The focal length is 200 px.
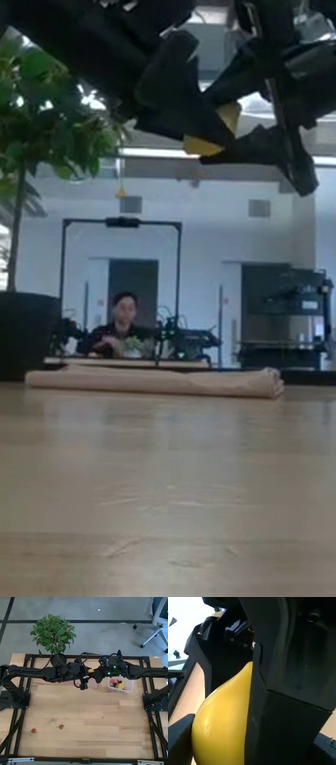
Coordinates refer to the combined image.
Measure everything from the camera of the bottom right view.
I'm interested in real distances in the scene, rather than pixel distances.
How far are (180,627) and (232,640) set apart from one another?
258.0 centimetres

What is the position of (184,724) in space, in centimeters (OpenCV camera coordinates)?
(-3.1, 2.0, 8.5)

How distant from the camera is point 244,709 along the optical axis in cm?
8.2

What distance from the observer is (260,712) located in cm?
6.9

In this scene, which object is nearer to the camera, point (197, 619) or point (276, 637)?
point (276, 637)

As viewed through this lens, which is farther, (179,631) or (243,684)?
(179,631)

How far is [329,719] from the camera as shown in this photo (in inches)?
13.81

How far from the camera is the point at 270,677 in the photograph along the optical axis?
65mm

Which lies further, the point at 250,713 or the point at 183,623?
the point at 183,623

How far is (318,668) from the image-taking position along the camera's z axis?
6.8cm

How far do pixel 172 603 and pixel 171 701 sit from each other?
3123 mm

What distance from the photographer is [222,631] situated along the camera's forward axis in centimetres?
15.5

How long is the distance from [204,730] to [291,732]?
0.117 feet

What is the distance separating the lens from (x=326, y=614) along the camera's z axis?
0.215 feet

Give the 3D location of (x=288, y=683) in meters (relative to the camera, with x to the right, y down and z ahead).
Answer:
(0.011, 0.001, 0.066)

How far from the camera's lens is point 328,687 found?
0.227 feet

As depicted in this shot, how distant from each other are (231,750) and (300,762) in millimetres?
28
